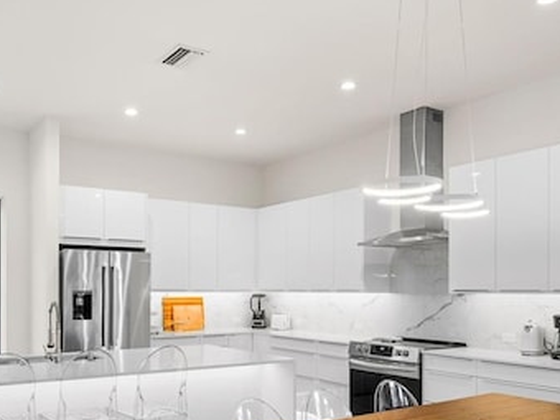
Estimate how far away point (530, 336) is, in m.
4.188
